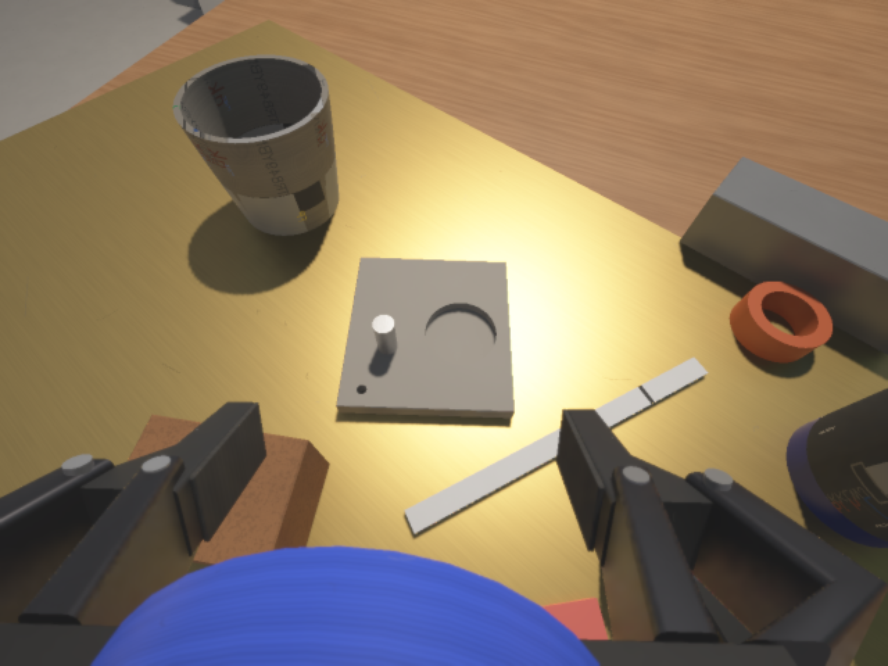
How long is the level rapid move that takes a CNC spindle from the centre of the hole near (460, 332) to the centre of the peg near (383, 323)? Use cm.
4.4
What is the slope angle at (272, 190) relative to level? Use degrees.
83
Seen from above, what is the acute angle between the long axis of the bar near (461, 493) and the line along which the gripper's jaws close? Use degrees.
28
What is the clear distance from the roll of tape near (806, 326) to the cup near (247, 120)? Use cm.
27.6
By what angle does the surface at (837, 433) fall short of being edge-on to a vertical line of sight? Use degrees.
0
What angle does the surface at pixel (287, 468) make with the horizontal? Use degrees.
0
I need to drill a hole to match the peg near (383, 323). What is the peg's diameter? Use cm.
1.2
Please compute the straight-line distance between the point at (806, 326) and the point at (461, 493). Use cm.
23.4
